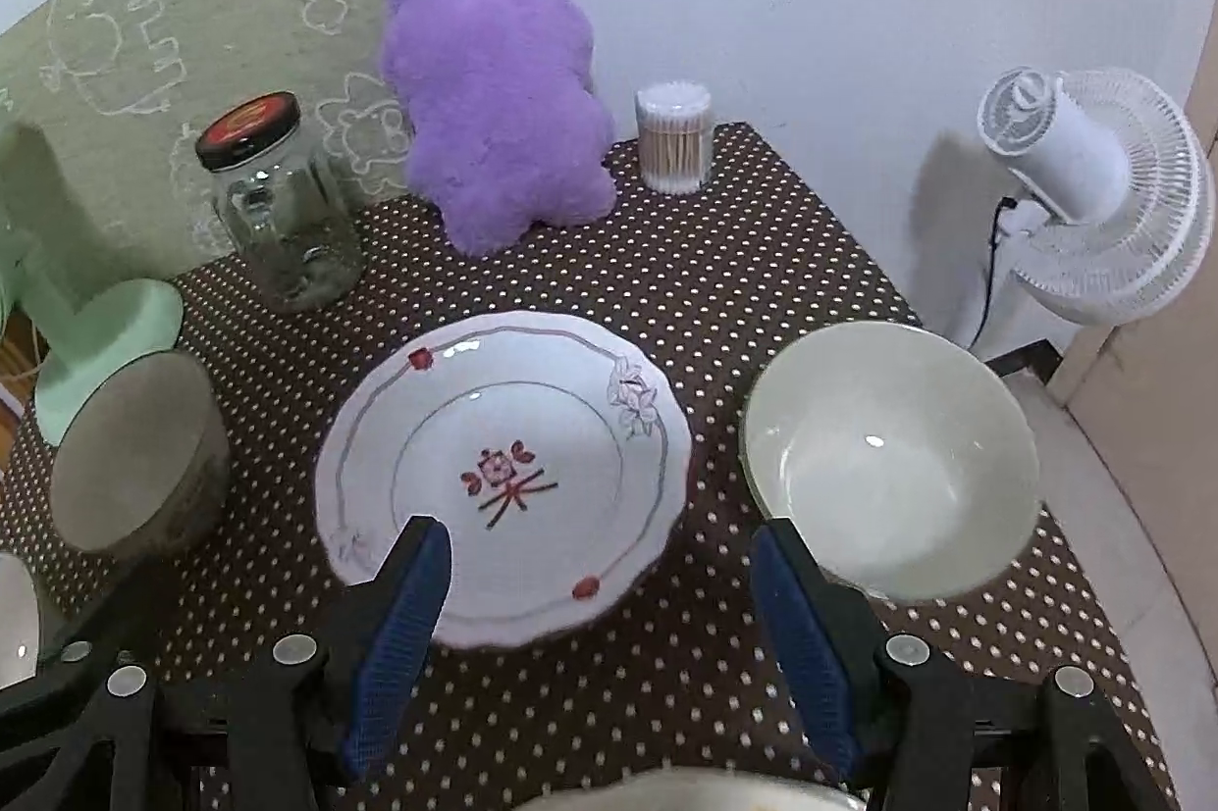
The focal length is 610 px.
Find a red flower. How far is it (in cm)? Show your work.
Position in the image: (505, 470)
Endpoints: (475, 496), (533, 464)
Size in pixels = √((533 − 475)² + (496 − 464)²) = 66 px
Actual size ≈ 3.2 cm
Distance = focal length × actual size ÷ size in pixels = 610 × 3.2 ÷ 66 = 29.6 cm
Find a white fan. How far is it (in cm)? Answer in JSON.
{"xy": [1092, 195], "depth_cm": 40.7}
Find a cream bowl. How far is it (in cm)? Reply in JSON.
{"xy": [891, 460], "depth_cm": 24.8}
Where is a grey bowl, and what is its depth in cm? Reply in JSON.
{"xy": [137, 455], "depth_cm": 27.3}
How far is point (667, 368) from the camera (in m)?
0.325
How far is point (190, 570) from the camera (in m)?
0.266
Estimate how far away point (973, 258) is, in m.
0.764
